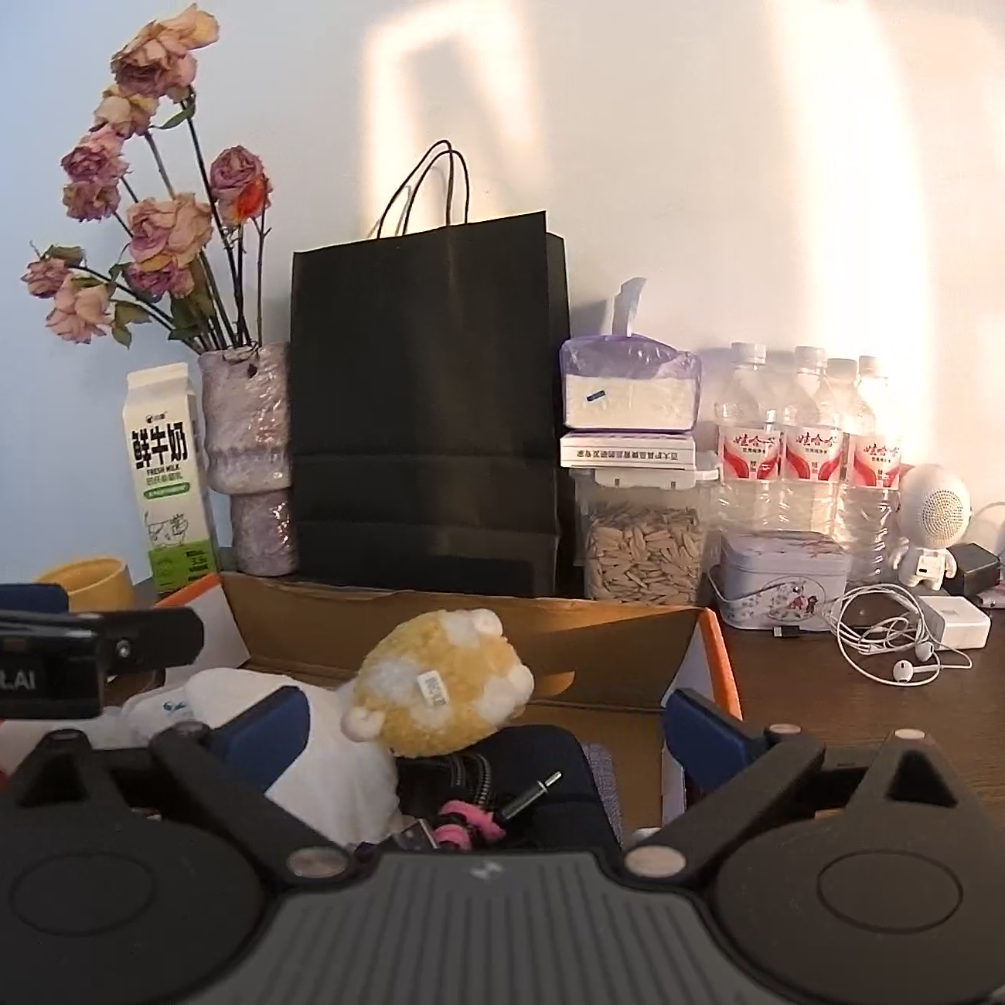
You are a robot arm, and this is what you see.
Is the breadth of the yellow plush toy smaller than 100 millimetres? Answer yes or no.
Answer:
yes
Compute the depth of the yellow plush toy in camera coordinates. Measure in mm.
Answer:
198 millimetres
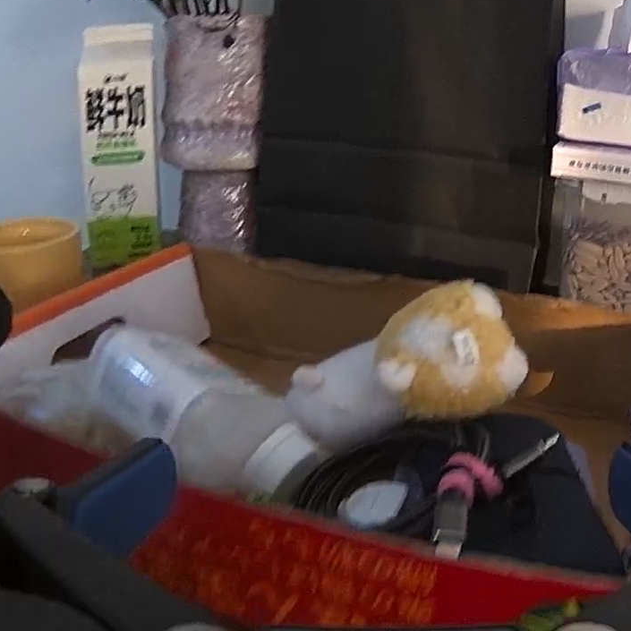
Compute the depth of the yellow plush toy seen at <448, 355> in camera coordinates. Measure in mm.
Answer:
252 millimetres
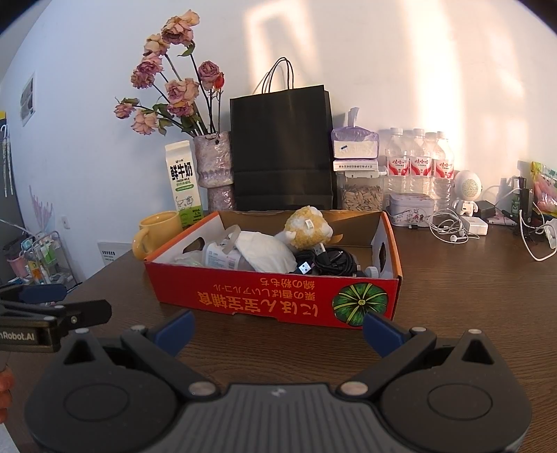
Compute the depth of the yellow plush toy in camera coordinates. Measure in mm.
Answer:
334 millimetres
